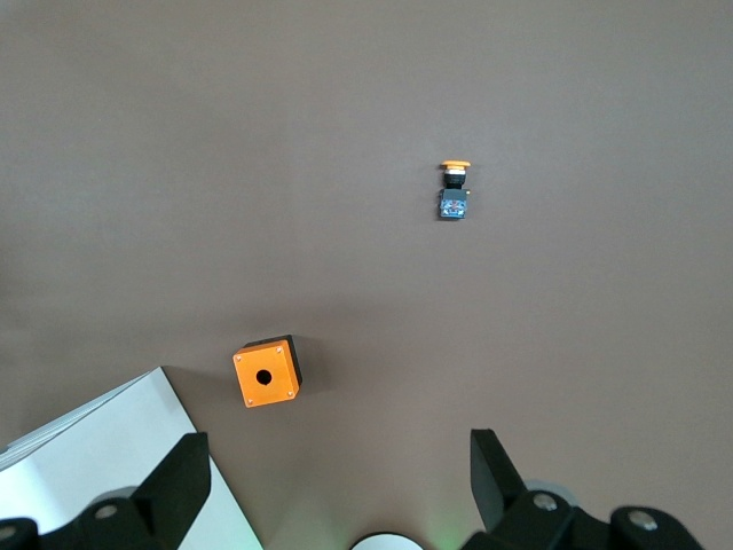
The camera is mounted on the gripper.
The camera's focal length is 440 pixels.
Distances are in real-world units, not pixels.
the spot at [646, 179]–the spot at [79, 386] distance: 901 millimetres.
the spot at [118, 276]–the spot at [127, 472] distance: 291 millimetres.
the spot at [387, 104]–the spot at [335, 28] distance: 126 millimetres.
